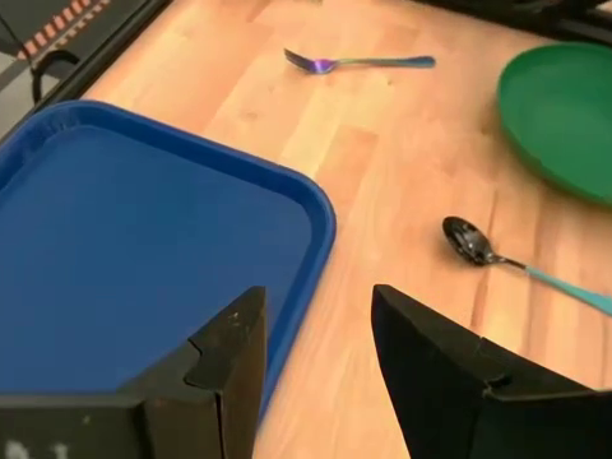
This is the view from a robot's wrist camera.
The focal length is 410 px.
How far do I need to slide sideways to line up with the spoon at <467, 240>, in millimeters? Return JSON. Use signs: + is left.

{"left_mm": -169}

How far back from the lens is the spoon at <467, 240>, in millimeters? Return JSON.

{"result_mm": 401}

